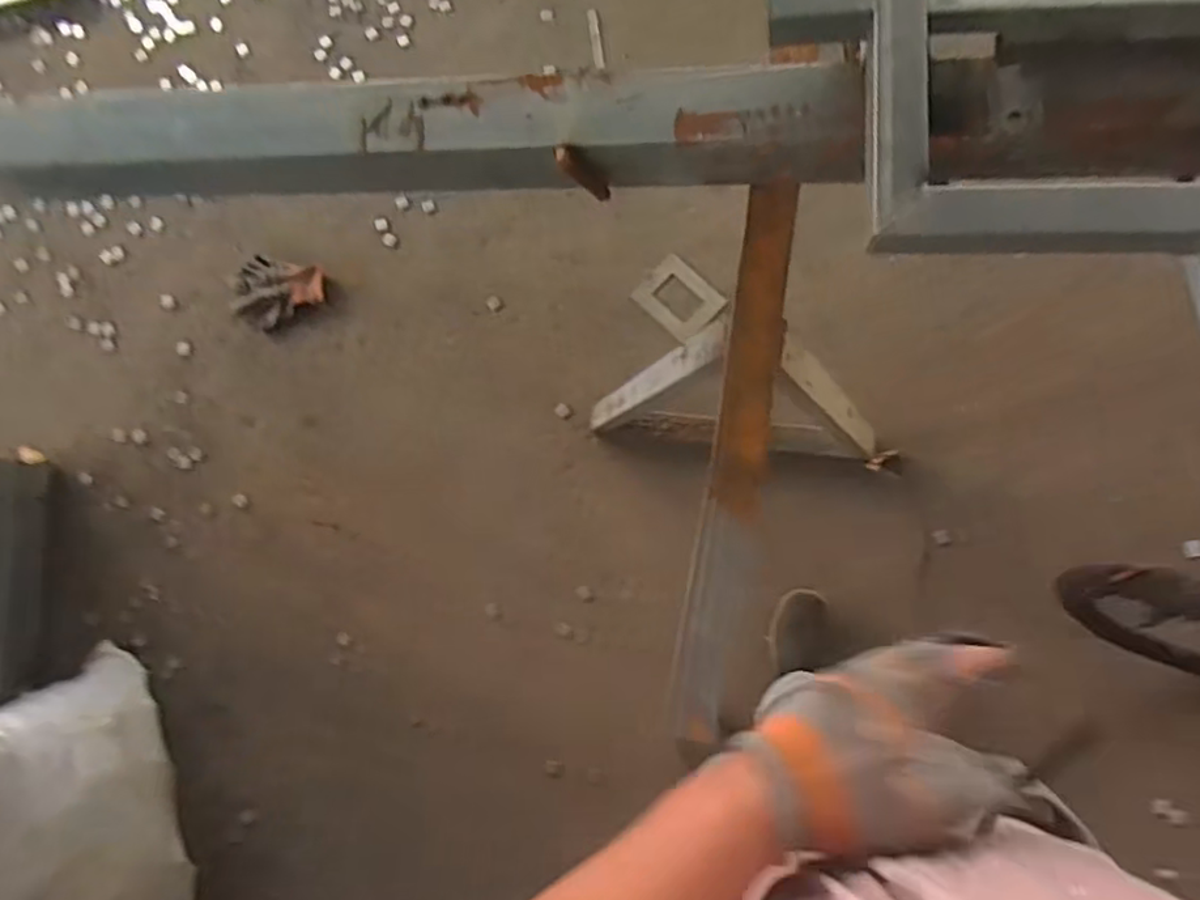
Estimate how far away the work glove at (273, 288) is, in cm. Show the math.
Opposite edges: (234, 293), (327, 293)
Actual size: about 18.1 cm
Size in the image = 327 - 234 = 93 px
Focal length: about 790 px
Distance = focal length * actual size / size in the image = 790 * 18.1 / 93 = 153.8 cm
